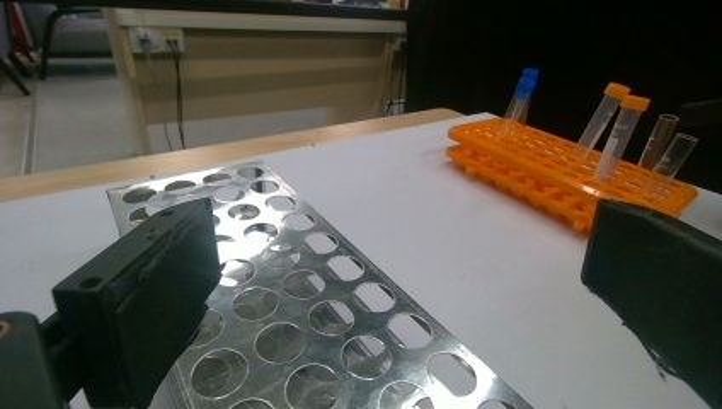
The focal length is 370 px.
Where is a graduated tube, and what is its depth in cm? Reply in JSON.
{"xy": [636, 104], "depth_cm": 33.8}
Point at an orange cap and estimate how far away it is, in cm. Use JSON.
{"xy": [617, 91], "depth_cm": 37.8}
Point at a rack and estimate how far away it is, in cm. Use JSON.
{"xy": [530, 164], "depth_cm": 39.5}
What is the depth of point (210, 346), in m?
0.14
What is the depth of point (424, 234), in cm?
34.8
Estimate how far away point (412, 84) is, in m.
1.57
